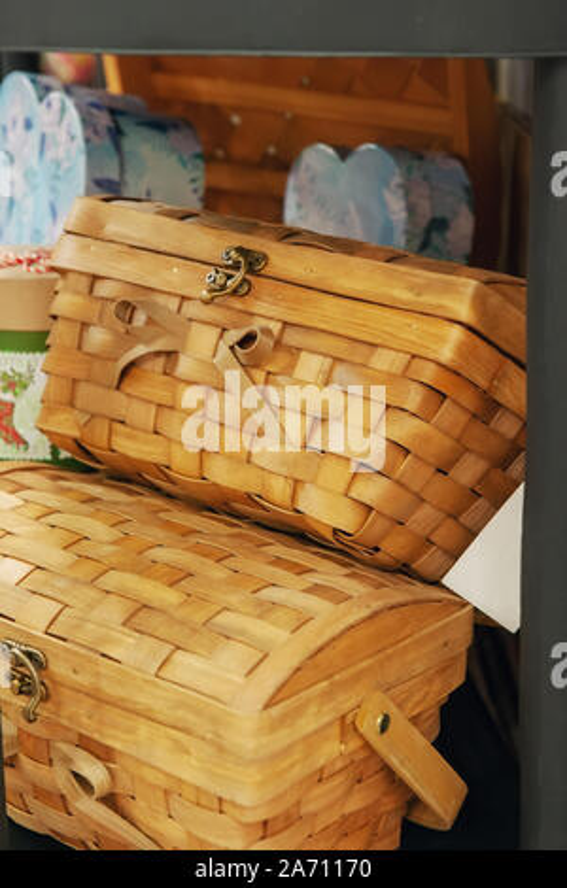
Q: How far does the metal clasp near 233,278 sit from the wooden handle near 412,762?
A: 30.8 centimeters
Q: What's the 3D distance the wicker picnic basket near 288,342 to the woven wooden basket lid near 307,274?
A: 4.2 centimeters
Q: Straight-line distance, pixel 55,626 to pixel 263,367?
A: 19.7 centimeters
